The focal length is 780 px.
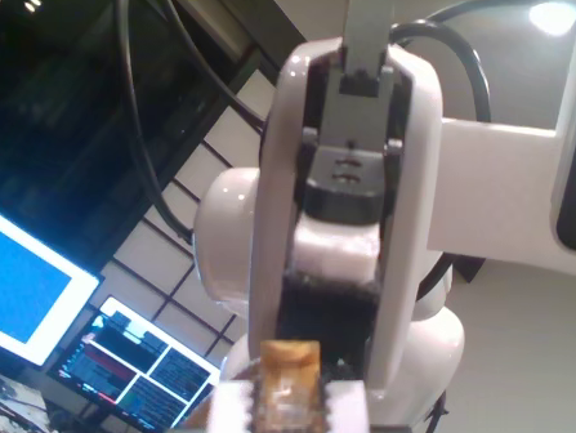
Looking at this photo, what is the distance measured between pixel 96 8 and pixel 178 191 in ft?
2.446

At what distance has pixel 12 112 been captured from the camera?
9.280 feet

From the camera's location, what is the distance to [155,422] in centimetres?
226.7

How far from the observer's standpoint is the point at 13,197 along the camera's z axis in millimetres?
2842

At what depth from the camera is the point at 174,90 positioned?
3145 mm

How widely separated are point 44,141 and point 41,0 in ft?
1.630

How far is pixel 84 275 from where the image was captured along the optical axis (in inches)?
77.72

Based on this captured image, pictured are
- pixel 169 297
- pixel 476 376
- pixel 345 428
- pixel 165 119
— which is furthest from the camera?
pixel 476 376

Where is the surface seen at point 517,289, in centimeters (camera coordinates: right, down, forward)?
(104.8, 33.3, 357.9)

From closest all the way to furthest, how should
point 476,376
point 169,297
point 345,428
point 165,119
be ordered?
1. point 345,428
2. point 169,297
3. point 165,119
4. point 476,376

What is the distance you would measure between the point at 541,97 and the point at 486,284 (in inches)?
44.18

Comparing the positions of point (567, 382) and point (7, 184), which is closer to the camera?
point (7, 184)

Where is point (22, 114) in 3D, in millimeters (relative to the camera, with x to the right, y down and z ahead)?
(-946, -365, 2845)

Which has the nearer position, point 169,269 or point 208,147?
point 169,269

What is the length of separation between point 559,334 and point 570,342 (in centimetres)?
5.9

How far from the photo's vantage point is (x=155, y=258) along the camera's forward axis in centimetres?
281.7

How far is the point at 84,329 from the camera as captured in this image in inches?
85.26

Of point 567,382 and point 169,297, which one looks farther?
point 567,382

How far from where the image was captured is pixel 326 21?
321.3cm

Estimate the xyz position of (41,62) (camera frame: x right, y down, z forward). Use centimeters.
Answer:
(-88.3, -55.2, 286.4)

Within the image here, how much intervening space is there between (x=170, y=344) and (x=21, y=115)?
111.0 cm

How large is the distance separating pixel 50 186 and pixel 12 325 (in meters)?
1.113

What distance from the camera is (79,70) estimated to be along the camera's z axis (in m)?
2.928
